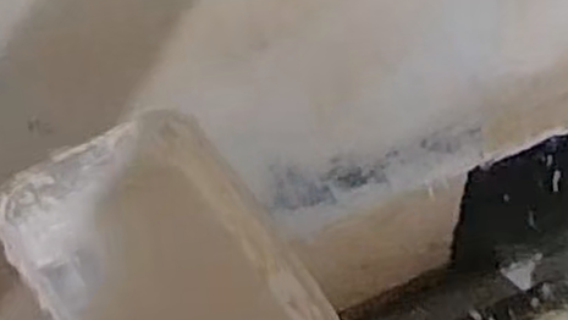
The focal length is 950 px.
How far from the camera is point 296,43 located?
30.25 inches

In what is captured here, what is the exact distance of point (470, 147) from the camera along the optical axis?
1.077 metres

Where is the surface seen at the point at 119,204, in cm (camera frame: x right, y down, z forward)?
(-8.7, 2.4, 50.8)

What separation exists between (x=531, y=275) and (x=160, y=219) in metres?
1.170

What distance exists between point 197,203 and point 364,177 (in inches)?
21.21

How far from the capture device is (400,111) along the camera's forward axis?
949 millimetres

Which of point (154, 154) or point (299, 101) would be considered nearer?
point (154, 154)

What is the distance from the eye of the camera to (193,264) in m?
0.504

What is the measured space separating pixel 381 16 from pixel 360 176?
0.893 feet

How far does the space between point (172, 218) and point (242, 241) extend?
0.128 feet

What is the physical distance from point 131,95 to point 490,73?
1.277 ft

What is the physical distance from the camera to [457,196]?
1.178 metres

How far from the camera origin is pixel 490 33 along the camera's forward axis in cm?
87.9

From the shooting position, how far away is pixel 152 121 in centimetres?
51.2

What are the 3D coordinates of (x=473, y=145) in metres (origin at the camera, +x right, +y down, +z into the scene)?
(0.216, -0.016, 1.078)

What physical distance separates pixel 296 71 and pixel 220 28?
0.367 ft

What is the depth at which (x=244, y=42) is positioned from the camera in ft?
2.422

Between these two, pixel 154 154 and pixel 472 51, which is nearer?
pixel 154 154

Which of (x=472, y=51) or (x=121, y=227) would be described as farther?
(x=472, y=51)

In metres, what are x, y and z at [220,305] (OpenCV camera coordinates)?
(-0.033, 0.077, 0.500)

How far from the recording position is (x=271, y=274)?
1.605 feet
